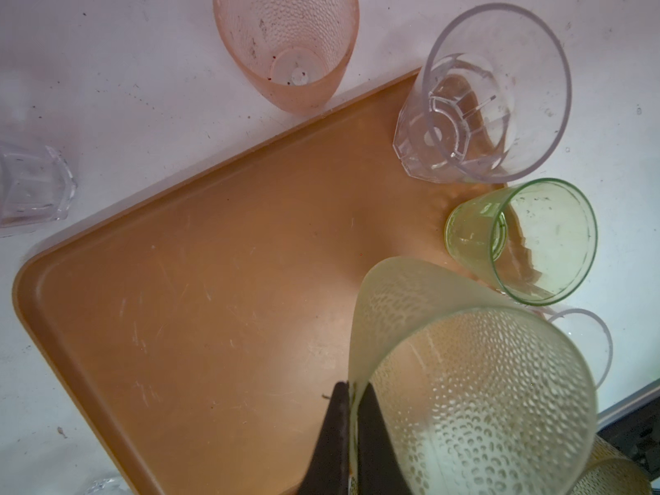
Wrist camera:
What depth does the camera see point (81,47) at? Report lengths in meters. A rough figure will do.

approx. 0.21 m

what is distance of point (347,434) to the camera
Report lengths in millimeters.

approx. 71 mm

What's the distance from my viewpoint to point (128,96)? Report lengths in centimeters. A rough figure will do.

approx. 22 cm

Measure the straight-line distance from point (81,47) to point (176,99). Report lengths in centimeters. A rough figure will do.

approx. 7 cm

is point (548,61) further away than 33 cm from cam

no

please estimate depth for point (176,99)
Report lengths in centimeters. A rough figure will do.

approx. 22 cm

